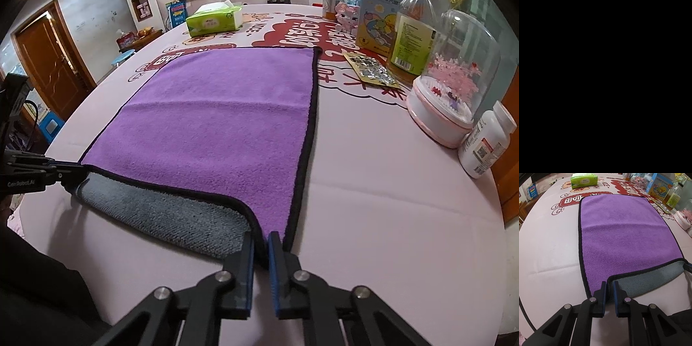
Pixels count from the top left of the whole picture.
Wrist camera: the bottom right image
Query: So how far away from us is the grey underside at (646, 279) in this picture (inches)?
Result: 5.4
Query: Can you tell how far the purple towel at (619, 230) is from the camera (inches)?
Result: 7.1
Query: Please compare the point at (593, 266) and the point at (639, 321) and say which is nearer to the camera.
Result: point at (639, 321)
